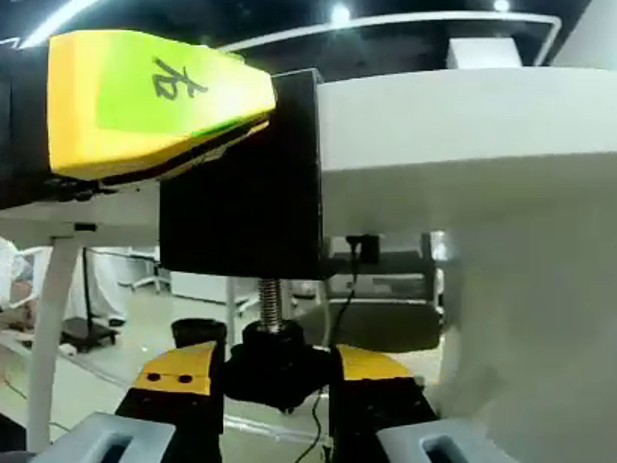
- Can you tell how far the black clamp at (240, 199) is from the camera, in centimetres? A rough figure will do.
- It's roughly 8 centimetres from the lens.
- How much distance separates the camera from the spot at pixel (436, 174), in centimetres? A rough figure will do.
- About 8 centimetres.
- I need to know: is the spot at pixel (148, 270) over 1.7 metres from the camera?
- yes
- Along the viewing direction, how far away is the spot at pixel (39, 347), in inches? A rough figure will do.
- It's roughly 18 inches from the lens.
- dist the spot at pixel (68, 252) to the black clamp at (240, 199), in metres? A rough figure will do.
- It's about 0.61 metres.
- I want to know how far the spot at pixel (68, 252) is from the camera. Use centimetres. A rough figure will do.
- The camera is 49 centimetres from the spot at pixel (68, 252).
